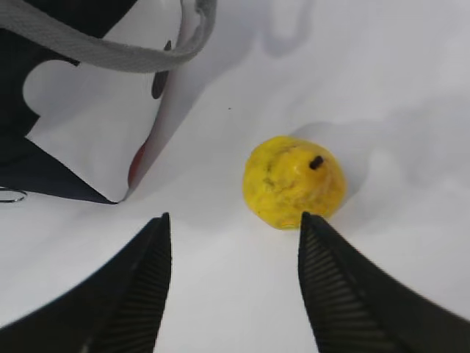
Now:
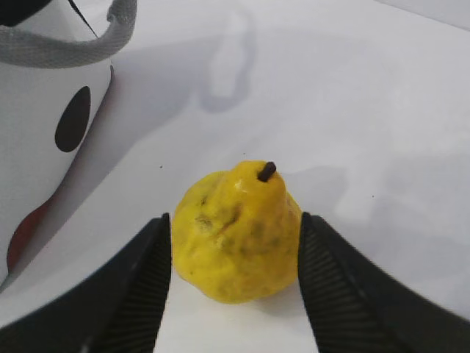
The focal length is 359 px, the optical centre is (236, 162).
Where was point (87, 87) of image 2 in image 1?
[169, 42]
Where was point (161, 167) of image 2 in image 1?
[229, 109]
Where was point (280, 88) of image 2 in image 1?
[337, 28]
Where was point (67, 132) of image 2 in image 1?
[158, 85]
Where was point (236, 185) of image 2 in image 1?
[294, 168]
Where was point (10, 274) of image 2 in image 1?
[130, 188]
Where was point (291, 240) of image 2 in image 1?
[329, 197]
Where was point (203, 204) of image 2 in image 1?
[268, 170]
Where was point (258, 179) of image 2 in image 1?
[310, 167]
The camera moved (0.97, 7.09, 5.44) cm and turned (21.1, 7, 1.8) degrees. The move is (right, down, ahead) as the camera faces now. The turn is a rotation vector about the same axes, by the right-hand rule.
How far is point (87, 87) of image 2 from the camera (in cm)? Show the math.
In image 1: (169, 42)
Lens distortion: small
With the camera's turn undone = (169, 42) rotated by (-21.1, -7, -1.8) degrees = (125, 180)
Shift in y = 180 - 87 = 93 px
Pixels from centre = 180 - 162 = 18 px
Depth = (focal length × move down - pixels from centre × move ahead) / shift = (359 × 7.09 - 18 × 5.44) / 93 = (2545.31 - 97.92) / 93 = 2447.39 / 93 = 26.3 cm
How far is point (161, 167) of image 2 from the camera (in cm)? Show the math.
In image 1: (229, 109)
Lens distortion: small
With the camera's turn undone = (229, 109) rotated by (-21.1, -7, -1.8) degrees = (184, 244)
Shift in y = 244 - 167 = 77 px
Pixels from centre = 244 - 162 = 82 px
Depth = (focal length × move down - pixels from centre × move ahead) / shift = (359 × 7.09 - 82 × 5.44) / 77 = (2545.31 - 446.08) / 77 = 2099.23 / 77 = 27.3 cm
